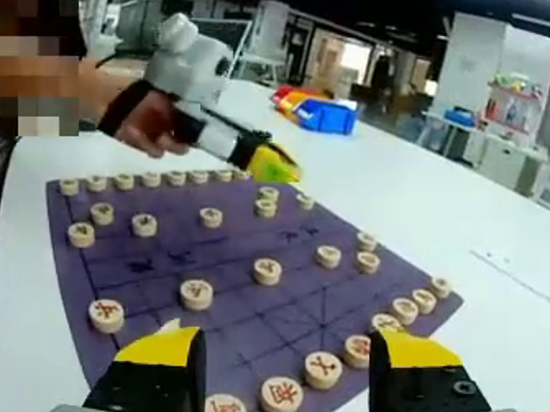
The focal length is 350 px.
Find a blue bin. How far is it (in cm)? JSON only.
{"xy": [317, 115], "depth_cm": 100.5}
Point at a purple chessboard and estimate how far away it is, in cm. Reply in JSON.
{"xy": [263, 329], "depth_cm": 25.7}
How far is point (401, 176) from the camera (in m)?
0.769
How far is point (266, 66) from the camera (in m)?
5.572
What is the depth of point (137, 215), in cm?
34.6
